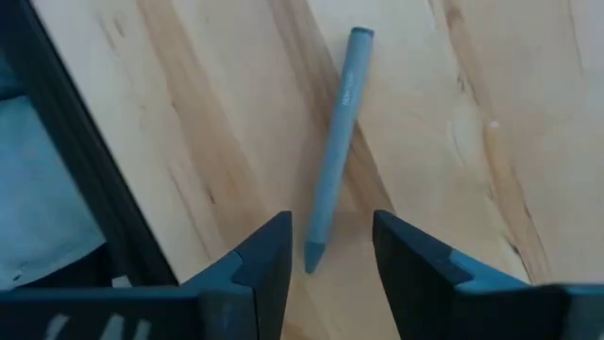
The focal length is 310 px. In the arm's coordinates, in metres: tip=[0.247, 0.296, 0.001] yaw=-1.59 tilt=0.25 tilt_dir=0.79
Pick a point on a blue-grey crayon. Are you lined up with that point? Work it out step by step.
Blue-grey crayon: pixel (335, 145)
Going straight down, the gripper lands at: (337, 221)
Offset right in the image ~ -0.002 m
Offset up in the image ~ 0.028 m
Image right, in the arm's axes = (cos(yaw), sin(yaw)) = (cos(-1.59), sin(-1.59)) = (-0.019, -1.000)
Image up, in the arm's axes = (-sin(yaw), cos(yaw)) = (1.000, -0.019)
Move = offset right * image right + offset up * image up = -0.002 * (-0.019, -1.000) + 0.028 * (1.000, -0.019) = (0.028, 0.001) m
Goal = tip + move = (0.247, 0.296) + (0.028, 0.001) = (0.275, 0.297) m
Distance to move = sqrt(0.028**2 + 0.001**2) = 0.028 m
Lined up (within 0.02 m)? 0.028 >= 0.02, so no
